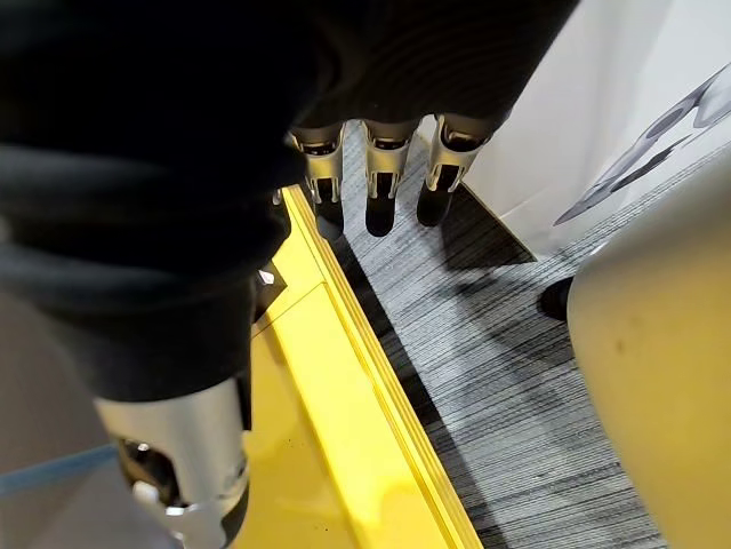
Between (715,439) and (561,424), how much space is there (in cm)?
52.0

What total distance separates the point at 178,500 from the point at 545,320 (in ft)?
1.859

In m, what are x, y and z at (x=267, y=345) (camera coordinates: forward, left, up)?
(0.555, 0.145, -0.091)

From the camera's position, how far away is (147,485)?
0.067m

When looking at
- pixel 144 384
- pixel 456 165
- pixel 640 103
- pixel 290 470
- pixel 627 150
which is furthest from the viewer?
pixel 290 470

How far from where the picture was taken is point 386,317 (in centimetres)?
68.2

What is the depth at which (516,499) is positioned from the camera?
0.553 metres

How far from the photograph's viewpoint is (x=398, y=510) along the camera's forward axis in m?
0.436

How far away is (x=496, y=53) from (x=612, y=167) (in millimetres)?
278

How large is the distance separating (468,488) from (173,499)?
65.4cm

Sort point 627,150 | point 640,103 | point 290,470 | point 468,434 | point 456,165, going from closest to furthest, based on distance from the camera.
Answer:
point 456,165, point 640,103, point 627,150, point 290,470, point 468,434

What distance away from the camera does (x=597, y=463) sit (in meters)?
0.494

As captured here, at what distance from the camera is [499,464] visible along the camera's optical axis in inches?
22.36

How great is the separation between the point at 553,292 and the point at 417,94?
54.1cm

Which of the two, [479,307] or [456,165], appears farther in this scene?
[479,307]

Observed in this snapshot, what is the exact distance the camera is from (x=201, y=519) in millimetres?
74

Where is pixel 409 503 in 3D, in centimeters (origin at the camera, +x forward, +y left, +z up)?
(43.0, -6.6, -26.9)

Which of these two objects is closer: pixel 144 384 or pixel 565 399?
pixel 144 384

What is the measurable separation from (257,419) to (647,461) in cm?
49.4

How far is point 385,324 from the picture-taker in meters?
0.684

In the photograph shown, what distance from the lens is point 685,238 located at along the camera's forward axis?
0.091 m

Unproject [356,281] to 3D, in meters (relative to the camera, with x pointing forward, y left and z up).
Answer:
(0.718, 0.000, 0.017)
